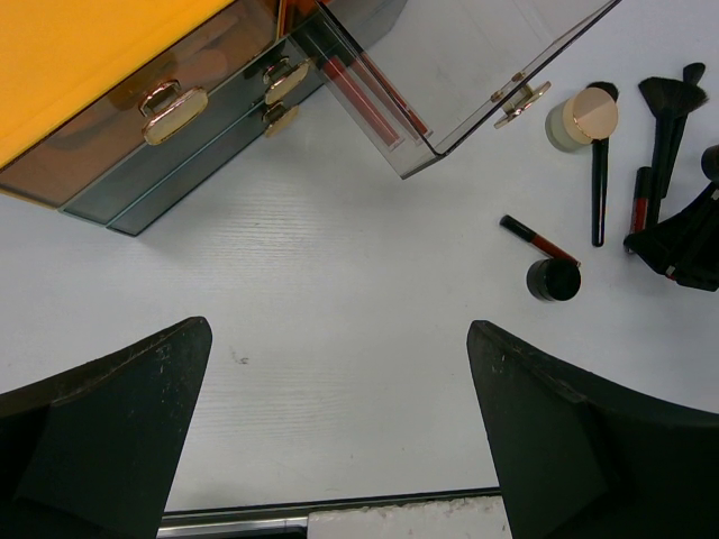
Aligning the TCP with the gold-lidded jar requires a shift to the right.
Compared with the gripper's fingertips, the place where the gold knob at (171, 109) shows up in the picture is higher.
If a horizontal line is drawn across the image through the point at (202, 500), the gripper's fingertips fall above it.
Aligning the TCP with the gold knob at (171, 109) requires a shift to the left.
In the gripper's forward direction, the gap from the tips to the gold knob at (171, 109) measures 12 cm.
